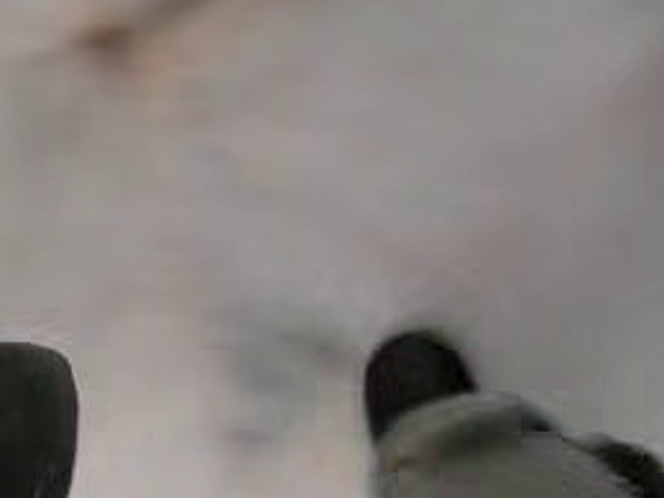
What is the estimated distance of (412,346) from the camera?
0.65m

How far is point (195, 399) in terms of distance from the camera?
0.68 metres

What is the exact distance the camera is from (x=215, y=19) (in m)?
0.68

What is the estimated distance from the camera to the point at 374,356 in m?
0.66

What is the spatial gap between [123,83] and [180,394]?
210 millimetres

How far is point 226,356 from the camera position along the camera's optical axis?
0.67 m

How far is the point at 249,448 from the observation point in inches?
26.34

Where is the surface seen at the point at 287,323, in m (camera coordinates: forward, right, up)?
(0.666, -0.029, -0.048)

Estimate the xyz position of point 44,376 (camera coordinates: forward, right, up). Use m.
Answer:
(0.100, -0.028, -0.012)

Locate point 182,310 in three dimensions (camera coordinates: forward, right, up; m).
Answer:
(0.678, -0.097, -0.040)

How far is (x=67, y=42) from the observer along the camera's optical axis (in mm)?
720

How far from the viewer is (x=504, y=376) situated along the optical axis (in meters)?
0.65

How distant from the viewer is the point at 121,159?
2.271 ft
